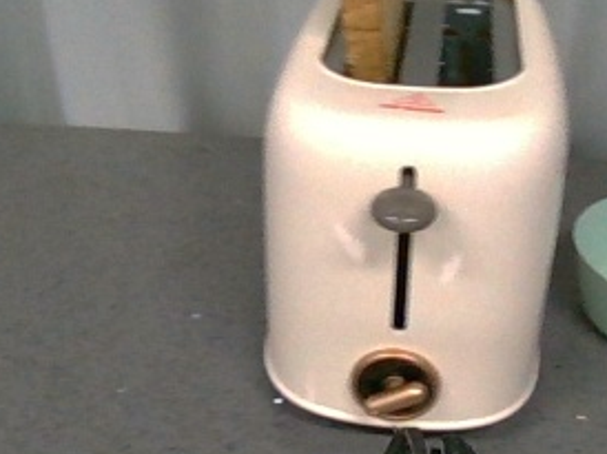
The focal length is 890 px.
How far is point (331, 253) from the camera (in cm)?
36.1
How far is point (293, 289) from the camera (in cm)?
38.2
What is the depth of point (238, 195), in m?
0.622
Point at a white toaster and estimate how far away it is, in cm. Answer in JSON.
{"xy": [415, 189], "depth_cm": 32.6}
